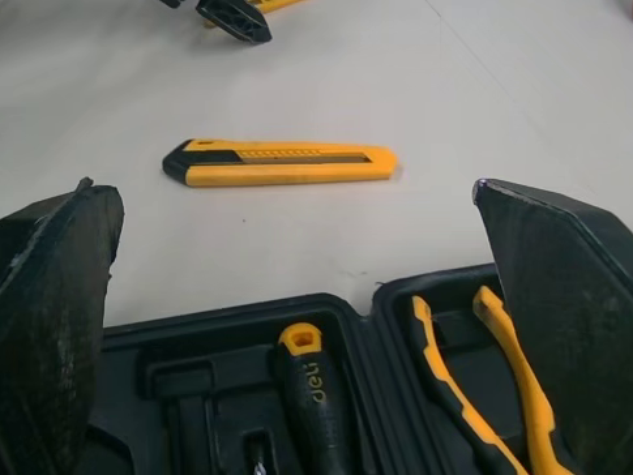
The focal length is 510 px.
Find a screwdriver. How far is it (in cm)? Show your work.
Location: (311, 385)
Edges: (287, 409), (345, 395)
Size in the image = sqrt((345 - 287)^2 + (409 - 395)^2) = 60 px
Physical size: about 2.4 cm
Depth = focal length * physical size / size in the image = 510 * 2.4 / 60 = 20.4 cm
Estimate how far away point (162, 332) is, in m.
0.224
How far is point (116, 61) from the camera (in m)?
0.396
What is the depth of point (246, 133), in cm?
33.9
